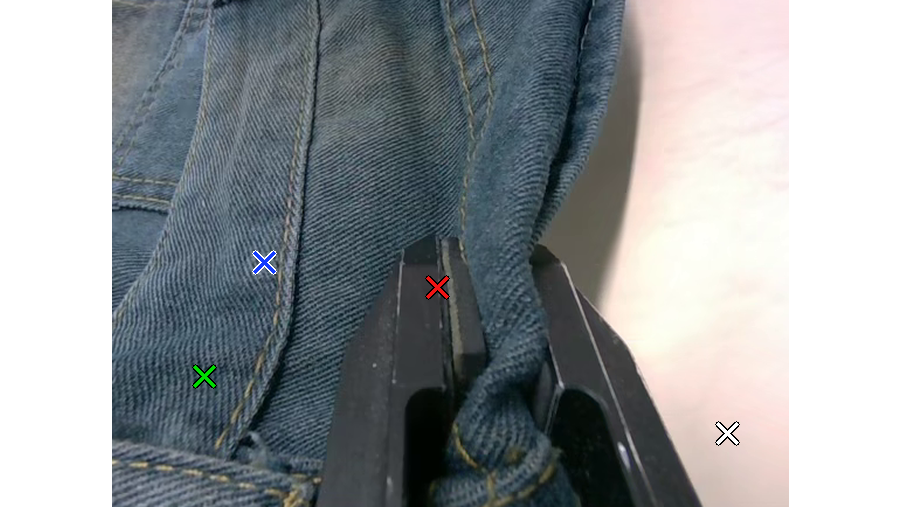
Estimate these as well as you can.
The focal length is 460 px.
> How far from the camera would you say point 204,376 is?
about 8.6 centimetres
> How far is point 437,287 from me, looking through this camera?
about 7.0 centimetres
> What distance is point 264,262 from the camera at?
about 9.7 centimetres
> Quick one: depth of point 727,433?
about 8.1 centimetres
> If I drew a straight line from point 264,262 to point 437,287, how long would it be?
about 4.6 centimetres
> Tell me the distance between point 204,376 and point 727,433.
about 9.5 centimetres
